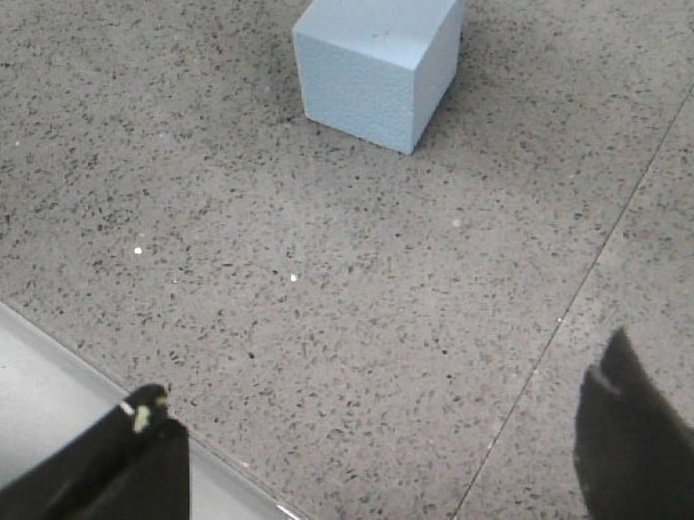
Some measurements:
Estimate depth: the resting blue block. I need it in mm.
278 mm
